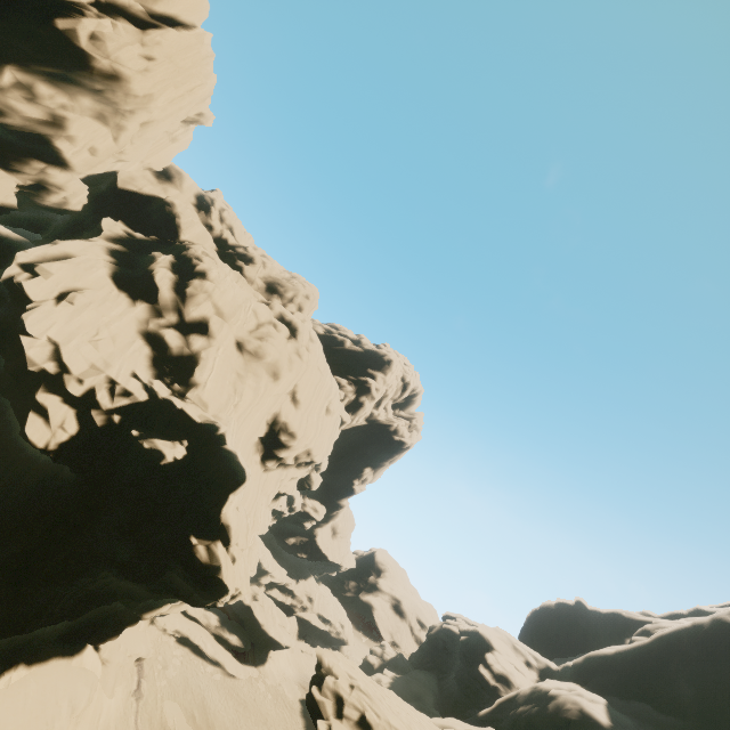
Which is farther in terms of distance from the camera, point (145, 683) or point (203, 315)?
point (145, 683)

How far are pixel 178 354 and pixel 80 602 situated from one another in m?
14.4

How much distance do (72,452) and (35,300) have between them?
8447 millimetres

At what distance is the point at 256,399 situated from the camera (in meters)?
25.3

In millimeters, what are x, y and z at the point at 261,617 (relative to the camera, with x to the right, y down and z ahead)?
(-13230, 32381, 46781)

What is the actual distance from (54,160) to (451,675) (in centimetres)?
6970

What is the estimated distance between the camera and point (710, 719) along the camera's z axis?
34031mm

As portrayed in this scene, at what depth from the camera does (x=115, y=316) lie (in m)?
22.4

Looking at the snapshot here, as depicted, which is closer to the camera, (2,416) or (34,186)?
(2,416)

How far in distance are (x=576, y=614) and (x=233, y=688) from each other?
54.9m

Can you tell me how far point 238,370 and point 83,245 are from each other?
44.4ft

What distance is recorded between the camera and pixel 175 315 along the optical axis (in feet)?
84.9

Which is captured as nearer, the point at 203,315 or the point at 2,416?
the point at 2,416

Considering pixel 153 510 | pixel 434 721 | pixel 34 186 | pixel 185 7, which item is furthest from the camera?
pixel 434 721

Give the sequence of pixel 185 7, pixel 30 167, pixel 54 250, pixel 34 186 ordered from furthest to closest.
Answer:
pixel 34 186
pixel 30 167
pixel 185 7
pixel 54 250

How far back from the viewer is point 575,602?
61844 mm

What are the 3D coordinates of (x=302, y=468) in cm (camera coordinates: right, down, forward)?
(-571, 947, 3350)

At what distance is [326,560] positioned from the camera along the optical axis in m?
65.1

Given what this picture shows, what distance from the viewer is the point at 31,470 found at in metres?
17.4

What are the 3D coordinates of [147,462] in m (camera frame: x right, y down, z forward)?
(-10.14, 4.55, 17.03)

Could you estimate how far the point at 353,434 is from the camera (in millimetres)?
58719

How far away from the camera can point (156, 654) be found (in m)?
36.5

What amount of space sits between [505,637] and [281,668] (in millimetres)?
29727
